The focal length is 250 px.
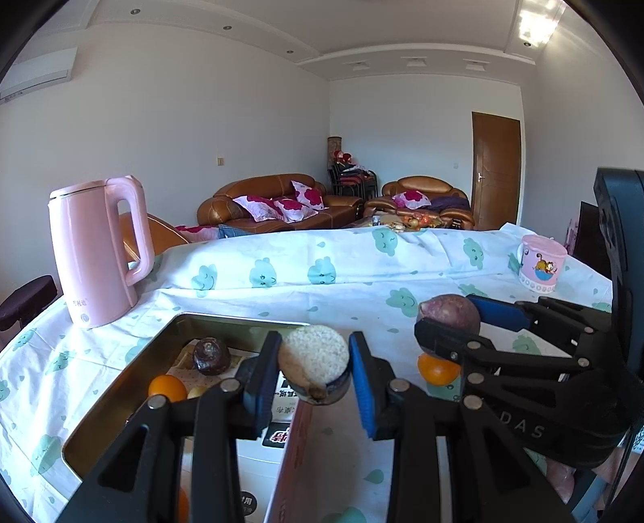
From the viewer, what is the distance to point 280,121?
10.274 ft

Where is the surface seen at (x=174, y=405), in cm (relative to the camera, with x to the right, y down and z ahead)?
(-5.1, 4.9, 6.3)

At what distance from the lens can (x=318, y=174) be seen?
4115 mm

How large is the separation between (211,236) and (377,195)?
3344mm

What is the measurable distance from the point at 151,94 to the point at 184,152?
75.4cm

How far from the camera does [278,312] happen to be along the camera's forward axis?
309mm

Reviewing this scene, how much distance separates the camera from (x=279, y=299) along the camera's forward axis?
0.337m

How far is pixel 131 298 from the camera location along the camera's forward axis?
312 mm

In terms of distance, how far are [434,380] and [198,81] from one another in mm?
3023

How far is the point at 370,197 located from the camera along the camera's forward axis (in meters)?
3.921

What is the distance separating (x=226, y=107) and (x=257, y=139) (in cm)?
62.1

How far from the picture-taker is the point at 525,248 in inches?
13.49

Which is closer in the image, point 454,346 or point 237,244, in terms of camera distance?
point 454,346

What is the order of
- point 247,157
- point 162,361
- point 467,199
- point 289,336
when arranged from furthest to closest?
point 467,199 → point 247,157 → point 162,361 → point 289,336

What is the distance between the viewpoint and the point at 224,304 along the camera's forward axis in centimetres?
32.5

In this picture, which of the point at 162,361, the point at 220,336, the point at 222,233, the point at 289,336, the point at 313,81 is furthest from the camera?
the point at 313,81

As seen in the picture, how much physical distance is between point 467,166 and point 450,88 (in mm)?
1416

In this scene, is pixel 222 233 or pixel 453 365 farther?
pixel 222 233

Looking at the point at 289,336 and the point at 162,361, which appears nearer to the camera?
the point at 289,336

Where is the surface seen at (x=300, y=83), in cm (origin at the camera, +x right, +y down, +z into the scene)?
(-32.6, -294.2, 329.7)

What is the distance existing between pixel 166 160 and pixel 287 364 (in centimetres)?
250.3

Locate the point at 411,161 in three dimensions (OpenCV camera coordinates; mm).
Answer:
(1514, -1706, 3767)

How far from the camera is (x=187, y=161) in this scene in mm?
2081
